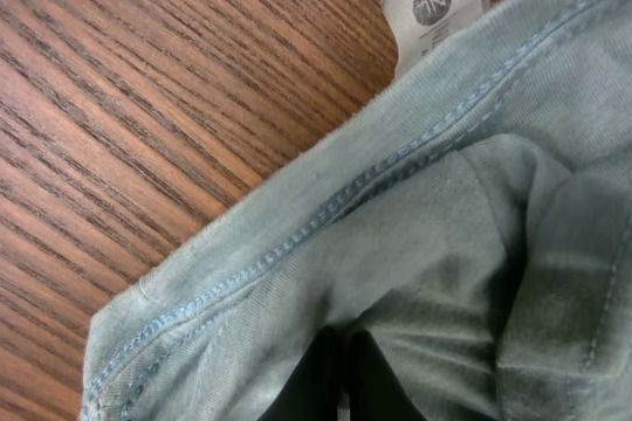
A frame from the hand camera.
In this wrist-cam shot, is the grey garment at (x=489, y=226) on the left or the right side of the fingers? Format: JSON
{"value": "right"}
